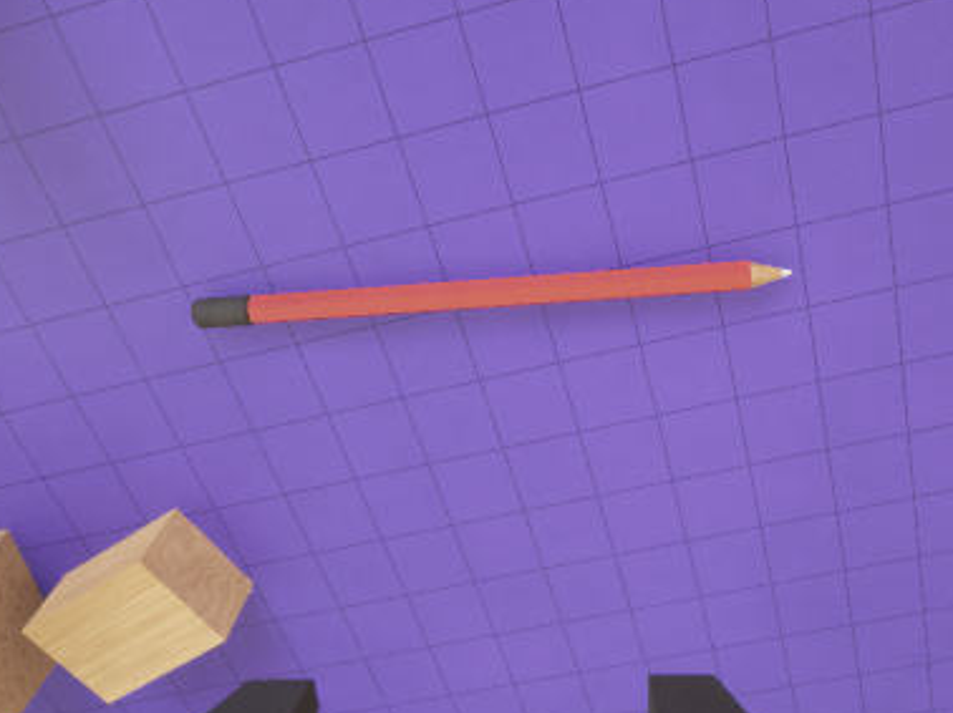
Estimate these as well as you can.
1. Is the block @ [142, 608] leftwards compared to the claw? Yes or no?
Yes
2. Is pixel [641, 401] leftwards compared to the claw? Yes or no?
No
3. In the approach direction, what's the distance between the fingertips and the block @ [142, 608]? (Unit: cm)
Looks like 11.4cm.
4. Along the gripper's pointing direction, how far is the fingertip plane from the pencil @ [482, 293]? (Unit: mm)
Estimated 130mm.
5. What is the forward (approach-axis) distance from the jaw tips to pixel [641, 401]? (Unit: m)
Pixel [641, 401] is 0.136m ahead.
